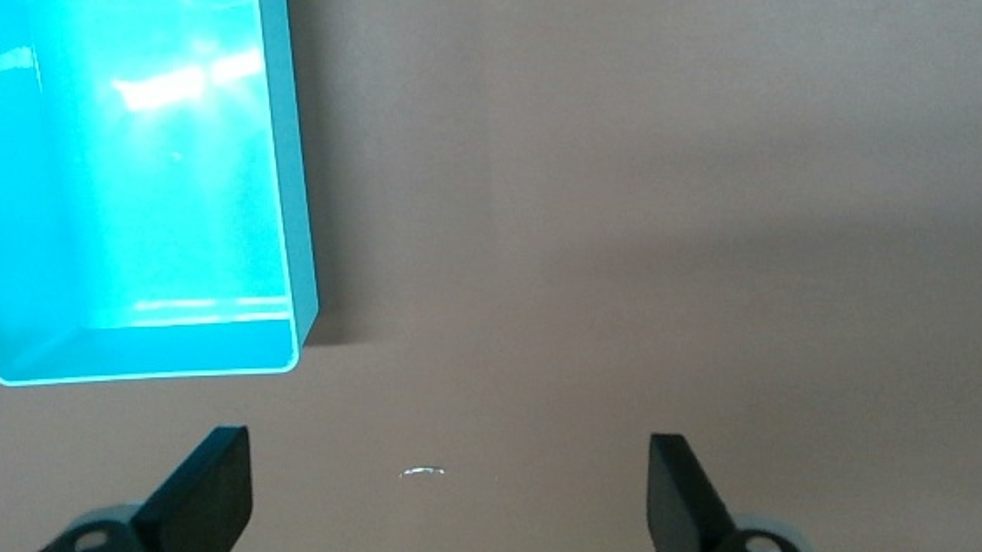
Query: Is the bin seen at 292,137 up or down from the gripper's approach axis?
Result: Go up.
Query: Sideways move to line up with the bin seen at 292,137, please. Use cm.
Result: 15.6 centimeters left, roughly.
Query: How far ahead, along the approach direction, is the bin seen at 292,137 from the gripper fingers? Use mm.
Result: Looks like 403 millimeters.
